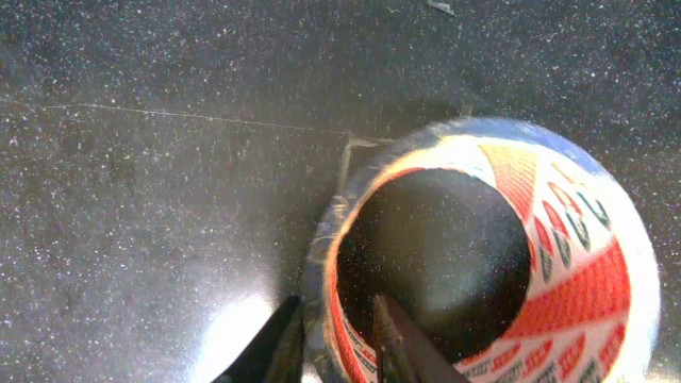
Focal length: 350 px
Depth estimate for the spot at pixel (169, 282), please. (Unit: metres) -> 0.139 m.
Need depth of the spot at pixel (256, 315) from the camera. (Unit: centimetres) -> It's about 13.7 cm away.
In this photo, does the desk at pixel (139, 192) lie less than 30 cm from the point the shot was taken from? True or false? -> True
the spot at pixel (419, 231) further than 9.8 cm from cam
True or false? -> True
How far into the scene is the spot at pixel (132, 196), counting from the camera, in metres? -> The spot at pixel (132, 196) sits about 0.143 m away.
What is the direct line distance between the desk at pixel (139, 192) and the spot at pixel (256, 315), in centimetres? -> About 7.0 cm.
